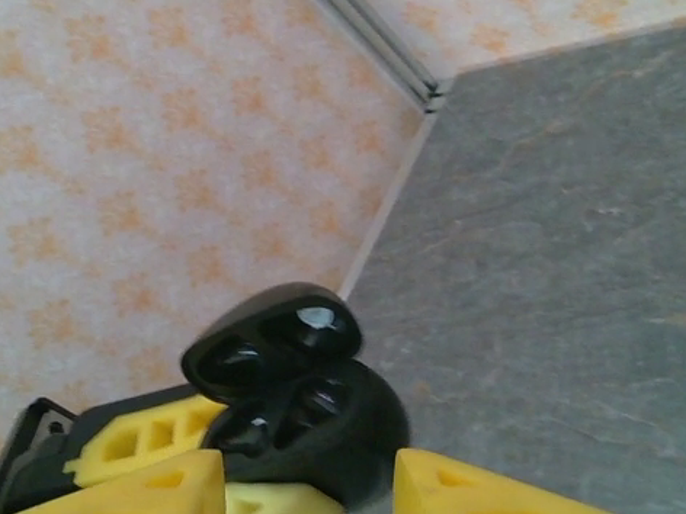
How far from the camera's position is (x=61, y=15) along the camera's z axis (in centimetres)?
57.7

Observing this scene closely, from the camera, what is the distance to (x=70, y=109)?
59.1 cm

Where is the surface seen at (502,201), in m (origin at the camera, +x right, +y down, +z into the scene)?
(0.173, -0.061, 0.634)

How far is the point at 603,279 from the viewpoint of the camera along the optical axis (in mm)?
504

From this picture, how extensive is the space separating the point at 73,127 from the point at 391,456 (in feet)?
1.941

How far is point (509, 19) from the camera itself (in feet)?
2.285

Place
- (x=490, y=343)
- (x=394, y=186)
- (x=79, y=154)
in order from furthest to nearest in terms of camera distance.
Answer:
(x=394, y=186) > (x=79, y=154) > (x=490, y=343)

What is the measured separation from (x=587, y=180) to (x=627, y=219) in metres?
0.067

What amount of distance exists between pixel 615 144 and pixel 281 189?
39.9 cm

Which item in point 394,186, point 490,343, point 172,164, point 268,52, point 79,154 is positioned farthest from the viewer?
point 394,186

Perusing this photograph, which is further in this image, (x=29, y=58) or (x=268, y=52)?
(x=268, y=52)

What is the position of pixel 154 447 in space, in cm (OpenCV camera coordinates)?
(-4.7, 4.8, 13.9)

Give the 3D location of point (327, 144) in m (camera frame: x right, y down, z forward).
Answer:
(-0.022, -0.158, 0.801)

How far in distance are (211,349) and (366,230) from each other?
0.730m

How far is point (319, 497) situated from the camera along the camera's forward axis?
11.7 cm

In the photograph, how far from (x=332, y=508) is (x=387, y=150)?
2.560ft

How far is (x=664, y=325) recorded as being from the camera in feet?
1.476

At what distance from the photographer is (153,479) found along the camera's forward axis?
0.255 ft

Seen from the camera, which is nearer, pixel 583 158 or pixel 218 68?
pixel 583 158

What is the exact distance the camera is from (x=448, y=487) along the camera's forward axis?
0.250ft

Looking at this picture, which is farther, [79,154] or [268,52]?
[268,52]

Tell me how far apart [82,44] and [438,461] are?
640mm

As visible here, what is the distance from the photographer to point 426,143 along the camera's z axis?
2.576 feet
